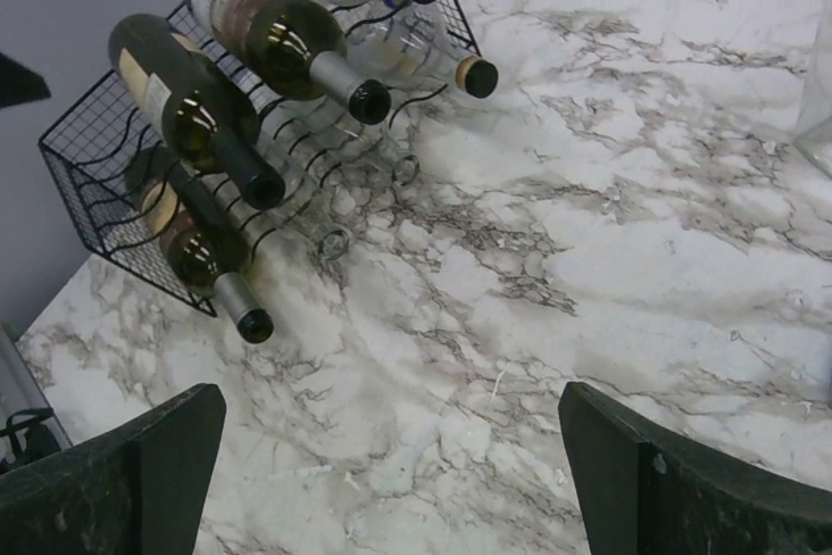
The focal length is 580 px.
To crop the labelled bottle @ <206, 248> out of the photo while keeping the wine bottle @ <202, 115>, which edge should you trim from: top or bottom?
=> bottom
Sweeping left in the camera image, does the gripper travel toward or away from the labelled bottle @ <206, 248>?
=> toward
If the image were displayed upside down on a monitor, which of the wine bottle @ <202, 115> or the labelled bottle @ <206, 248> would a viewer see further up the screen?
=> the labelled bottle
